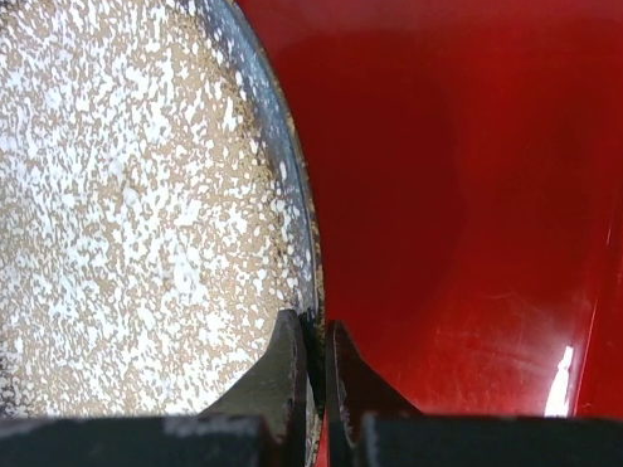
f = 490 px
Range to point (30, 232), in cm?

25.3 cm

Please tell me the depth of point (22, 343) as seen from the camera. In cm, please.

26.2 cm

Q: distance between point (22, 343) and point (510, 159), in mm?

258 mm

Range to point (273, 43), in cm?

25.9 cm

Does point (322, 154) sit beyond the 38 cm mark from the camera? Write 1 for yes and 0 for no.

0

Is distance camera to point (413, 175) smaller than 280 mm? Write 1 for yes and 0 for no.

1

